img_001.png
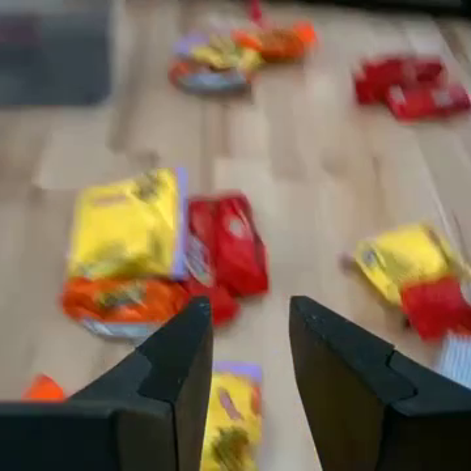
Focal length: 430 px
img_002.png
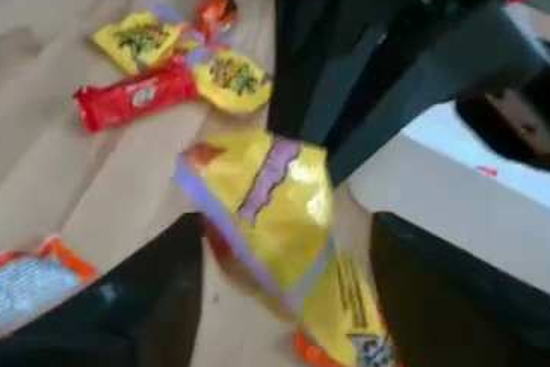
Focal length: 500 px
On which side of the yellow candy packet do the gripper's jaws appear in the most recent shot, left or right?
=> right
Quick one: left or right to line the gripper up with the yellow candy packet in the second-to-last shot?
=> right
